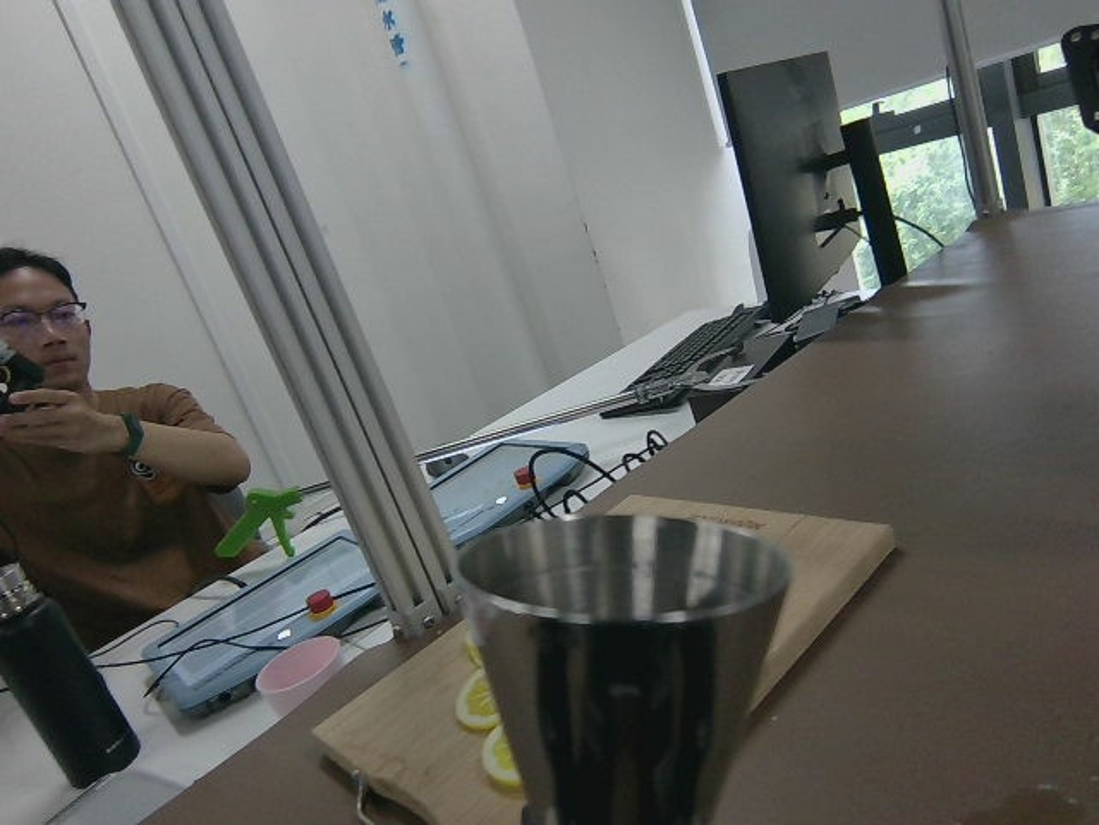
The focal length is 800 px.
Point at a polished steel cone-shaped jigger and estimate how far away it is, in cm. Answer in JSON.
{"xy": [620, 628], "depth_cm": 15.0}
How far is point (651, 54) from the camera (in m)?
2.707
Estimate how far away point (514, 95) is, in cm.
243.5
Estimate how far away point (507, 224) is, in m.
2.672
